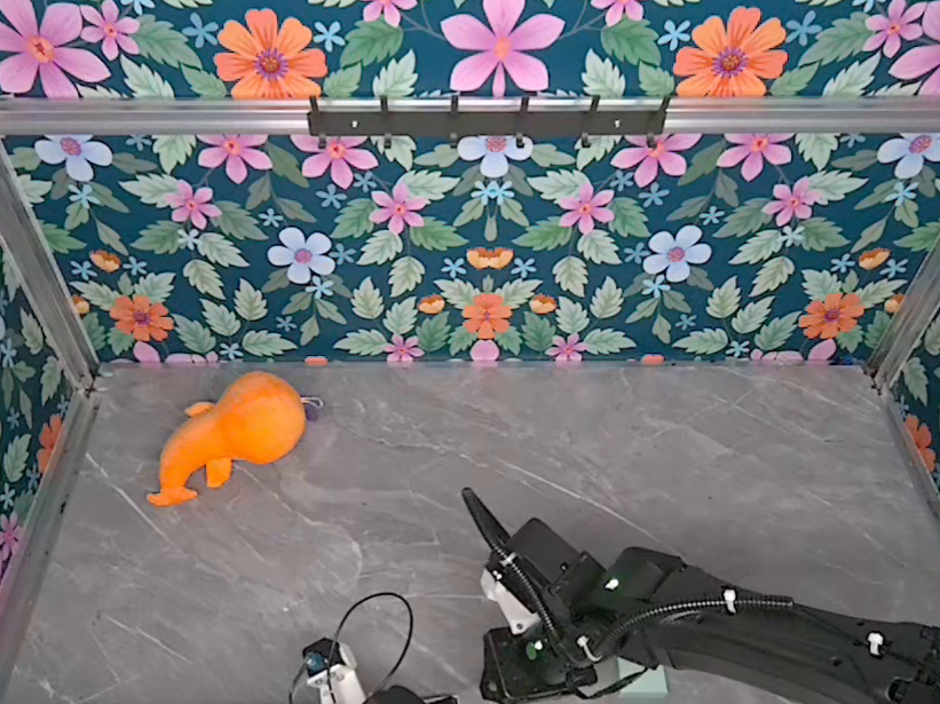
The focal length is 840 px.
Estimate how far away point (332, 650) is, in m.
0.796
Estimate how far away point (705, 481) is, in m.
1.105
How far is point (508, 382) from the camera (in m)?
1.220
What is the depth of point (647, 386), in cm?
121.4
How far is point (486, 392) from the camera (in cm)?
120.7
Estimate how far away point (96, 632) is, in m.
0.971
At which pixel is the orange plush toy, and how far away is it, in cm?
(260, 418), 108.3 cm
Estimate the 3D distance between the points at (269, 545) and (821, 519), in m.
0.701
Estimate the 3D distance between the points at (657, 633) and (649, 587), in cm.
4.2
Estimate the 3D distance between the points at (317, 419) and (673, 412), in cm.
49.7
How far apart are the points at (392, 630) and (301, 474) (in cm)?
26.0
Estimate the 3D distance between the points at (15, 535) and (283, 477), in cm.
35.8
